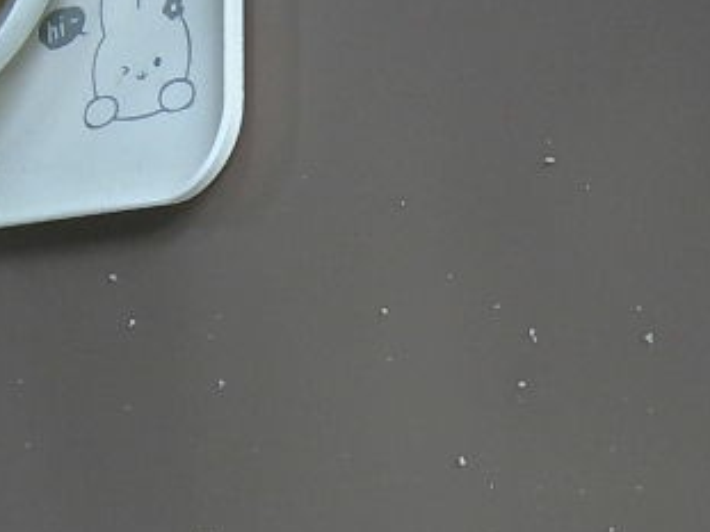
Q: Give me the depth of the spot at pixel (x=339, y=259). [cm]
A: 34.8 centimetres
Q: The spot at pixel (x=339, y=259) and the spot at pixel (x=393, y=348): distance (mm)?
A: 37 millimetres
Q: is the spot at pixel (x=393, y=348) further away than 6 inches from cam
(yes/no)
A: yes
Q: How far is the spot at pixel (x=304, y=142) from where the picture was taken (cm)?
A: 36.1 centimetres
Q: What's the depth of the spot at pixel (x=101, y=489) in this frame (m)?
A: 0.411 metres
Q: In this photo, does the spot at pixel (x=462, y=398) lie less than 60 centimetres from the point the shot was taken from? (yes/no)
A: yes
